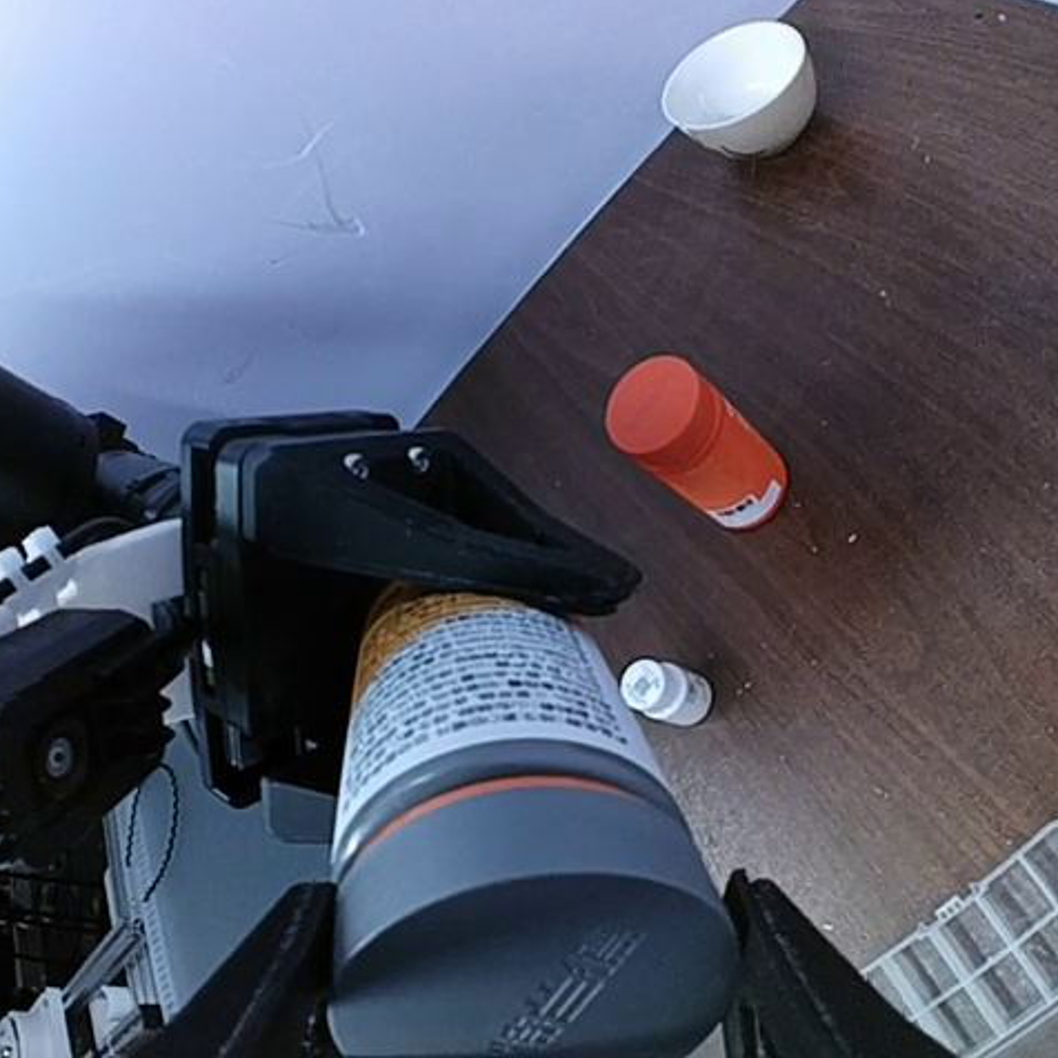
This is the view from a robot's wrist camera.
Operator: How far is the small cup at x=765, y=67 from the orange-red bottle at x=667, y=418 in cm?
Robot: 33.3
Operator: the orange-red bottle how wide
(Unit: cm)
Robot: 5.0
